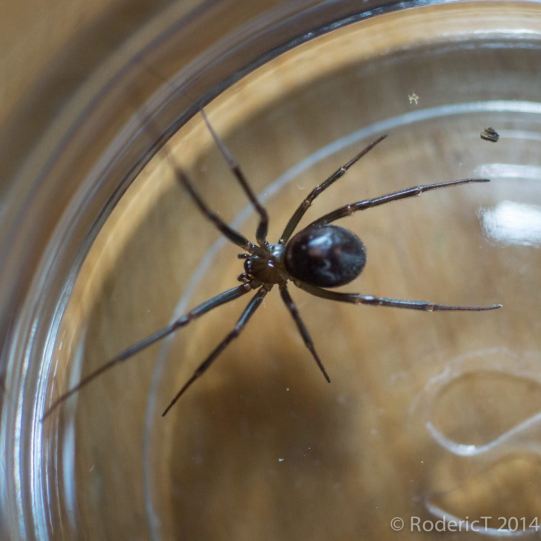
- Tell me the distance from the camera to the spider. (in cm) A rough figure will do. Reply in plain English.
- 6 centimetres.
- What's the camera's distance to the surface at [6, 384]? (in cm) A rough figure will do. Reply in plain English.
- About 7 centimetres from the camera.
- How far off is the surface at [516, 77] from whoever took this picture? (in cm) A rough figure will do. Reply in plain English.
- The surface at [516, 77] sits about 7 centimetres away.
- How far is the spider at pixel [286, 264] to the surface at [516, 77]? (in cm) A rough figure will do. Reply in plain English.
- They're about 3 centimetres apart.
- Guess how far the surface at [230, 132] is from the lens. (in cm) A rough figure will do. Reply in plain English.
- Maybe 7 centimetres.
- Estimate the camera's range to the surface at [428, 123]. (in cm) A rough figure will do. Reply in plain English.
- 7 centimetres from the camera.
